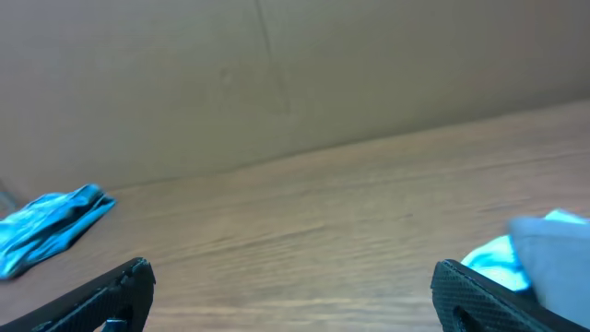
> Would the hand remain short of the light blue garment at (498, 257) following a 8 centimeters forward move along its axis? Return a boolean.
True
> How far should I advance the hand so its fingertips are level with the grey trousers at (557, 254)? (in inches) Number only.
4.5
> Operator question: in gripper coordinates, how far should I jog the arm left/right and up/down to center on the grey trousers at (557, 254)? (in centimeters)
right by 21.0, down by 9.2
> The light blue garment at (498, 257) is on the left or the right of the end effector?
right
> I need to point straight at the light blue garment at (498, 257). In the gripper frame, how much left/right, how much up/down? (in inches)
right by 7.5, down by 4.8
